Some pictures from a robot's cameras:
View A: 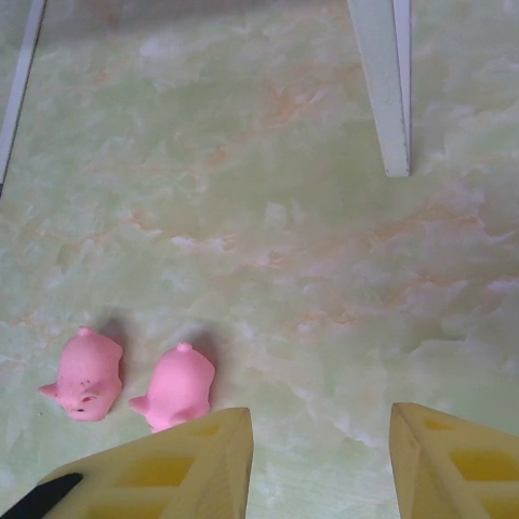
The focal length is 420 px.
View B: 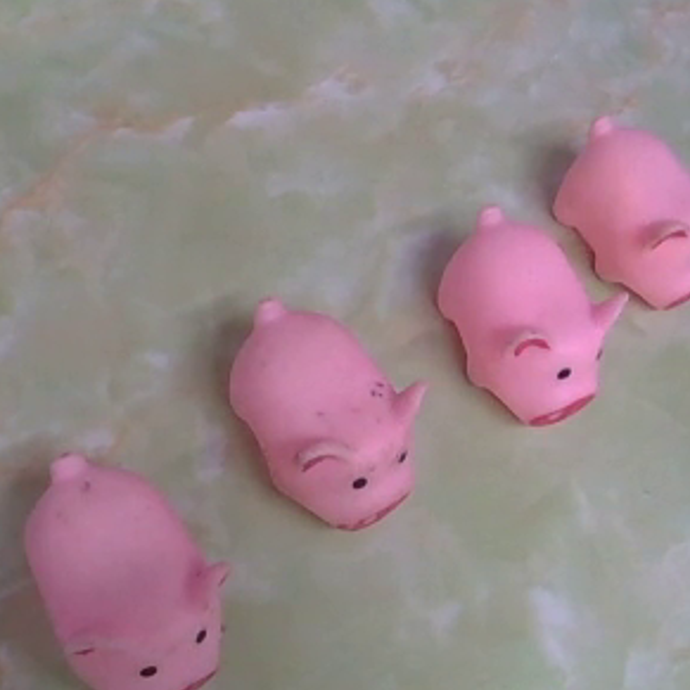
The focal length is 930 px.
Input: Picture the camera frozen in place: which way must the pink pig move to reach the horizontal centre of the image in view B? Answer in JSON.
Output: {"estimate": "right"}
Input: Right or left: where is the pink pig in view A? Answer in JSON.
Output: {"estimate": "left"}
